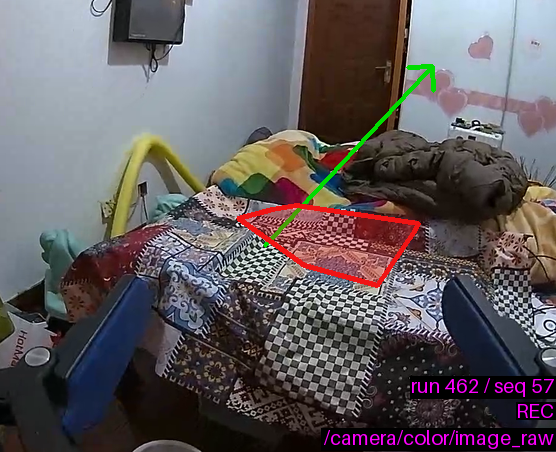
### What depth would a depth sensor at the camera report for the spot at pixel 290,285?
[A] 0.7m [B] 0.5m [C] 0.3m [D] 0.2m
[A] 0.7m

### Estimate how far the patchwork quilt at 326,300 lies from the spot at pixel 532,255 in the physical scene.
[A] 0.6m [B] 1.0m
[A] 0.6m

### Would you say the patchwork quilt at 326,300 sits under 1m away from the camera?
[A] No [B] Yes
[B] Yes

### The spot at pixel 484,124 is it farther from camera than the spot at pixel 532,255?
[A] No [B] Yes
[B] Yes

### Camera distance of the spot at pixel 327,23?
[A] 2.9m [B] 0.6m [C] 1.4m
[A] 2.9m

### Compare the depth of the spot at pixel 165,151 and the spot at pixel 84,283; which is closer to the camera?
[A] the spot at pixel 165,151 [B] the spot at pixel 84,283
[B] the spot at pixel 84,283

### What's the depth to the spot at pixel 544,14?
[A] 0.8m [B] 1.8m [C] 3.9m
[B] 1.8m

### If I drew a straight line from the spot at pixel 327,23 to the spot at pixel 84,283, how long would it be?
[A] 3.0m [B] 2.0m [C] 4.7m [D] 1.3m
[A] 3.0m

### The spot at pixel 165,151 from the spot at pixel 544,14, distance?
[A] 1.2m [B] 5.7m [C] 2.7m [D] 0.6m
[C] 2.7m

